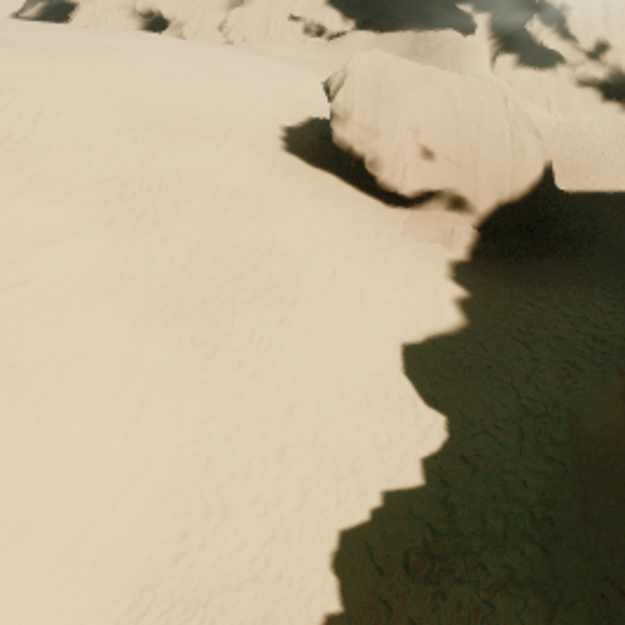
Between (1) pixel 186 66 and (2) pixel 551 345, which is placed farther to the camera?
(1) pixel 186 66

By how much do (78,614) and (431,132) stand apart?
66.6 feet

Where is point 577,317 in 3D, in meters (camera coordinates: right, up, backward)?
(8.23, -0.02, -23.23)

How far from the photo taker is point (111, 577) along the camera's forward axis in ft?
44.5

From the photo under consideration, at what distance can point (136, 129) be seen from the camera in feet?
93.1

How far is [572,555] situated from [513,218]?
583 inches

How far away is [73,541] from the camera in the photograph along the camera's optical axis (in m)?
13.9

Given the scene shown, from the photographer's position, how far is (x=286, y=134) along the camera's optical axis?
31.9 m

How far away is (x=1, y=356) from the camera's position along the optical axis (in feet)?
51.9

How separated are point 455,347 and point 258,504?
803 centimetres

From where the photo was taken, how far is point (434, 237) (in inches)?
1022

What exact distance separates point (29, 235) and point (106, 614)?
11.3 m

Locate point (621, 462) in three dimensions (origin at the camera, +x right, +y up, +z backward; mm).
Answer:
(6693, -3115, -16579)

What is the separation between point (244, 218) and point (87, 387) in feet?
30.1

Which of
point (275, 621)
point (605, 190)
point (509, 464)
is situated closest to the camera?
point (275, 621)

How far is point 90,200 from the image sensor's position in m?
23.2

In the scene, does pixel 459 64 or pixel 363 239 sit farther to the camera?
pixel 459 64

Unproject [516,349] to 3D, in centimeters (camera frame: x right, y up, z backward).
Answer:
(580, -93, -2141)

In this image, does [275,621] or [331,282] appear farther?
[331,282]

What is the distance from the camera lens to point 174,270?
21122 mm

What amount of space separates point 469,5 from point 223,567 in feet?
156

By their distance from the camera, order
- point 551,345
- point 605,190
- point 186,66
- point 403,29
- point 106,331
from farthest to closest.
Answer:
point 403,29, point 186,66, point 605,190, point 551,345, point 106,331

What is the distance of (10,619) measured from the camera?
483 inches
